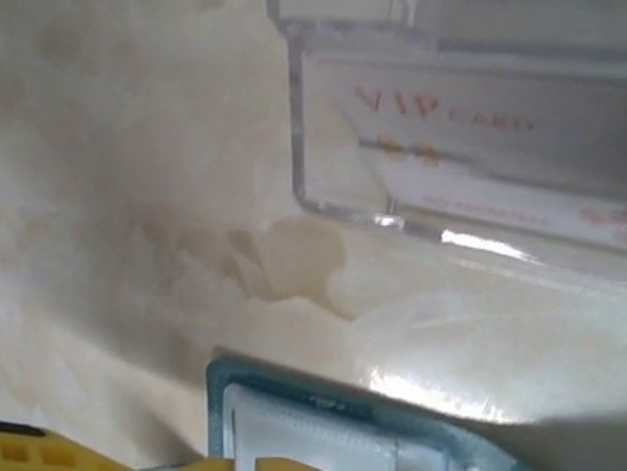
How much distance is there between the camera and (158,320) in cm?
22.8

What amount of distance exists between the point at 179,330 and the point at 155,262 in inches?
0.96

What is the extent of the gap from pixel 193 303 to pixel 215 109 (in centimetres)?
6.4

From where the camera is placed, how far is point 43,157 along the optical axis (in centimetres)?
24.4

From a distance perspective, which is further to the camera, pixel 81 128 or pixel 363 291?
pixel 81 128

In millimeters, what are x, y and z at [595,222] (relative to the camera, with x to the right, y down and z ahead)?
(59, -3, 149)

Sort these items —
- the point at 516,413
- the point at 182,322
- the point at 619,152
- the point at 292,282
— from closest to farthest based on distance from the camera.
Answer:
1. the point at 619,152
2. the point at 516,413
3. the point at 292,282
4. the point at 182,322

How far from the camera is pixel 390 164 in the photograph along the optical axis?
0.560 ft

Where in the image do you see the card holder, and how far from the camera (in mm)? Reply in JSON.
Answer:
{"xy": [217, 379], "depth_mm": 213}

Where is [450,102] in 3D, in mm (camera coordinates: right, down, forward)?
(31, -30, 158)

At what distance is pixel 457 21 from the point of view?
0.509 ft

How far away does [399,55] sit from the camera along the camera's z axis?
0.533 ft

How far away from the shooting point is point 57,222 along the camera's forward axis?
24.7 cm

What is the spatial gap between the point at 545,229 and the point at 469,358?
0.124ft

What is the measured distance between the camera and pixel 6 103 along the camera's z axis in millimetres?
249

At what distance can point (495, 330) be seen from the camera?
0.545ft

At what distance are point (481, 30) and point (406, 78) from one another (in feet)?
0.07

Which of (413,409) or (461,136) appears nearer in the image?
(461,136)
